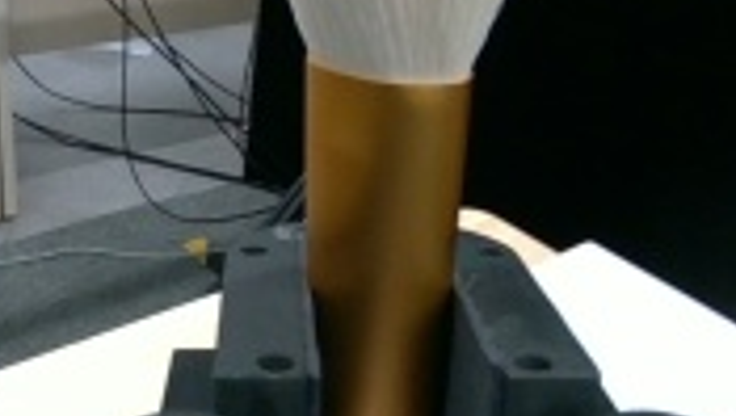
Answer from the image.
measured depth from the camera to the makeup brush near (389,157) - 8.8 centimeters
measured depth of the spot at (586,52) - 113.7 centimeters
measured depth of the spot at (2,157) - 157.7 centimeters
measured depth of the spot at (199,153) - 197.9 centimeters
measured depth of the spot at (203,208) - 179.0 centimeters
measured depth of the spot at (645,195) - 111.6 centimeters
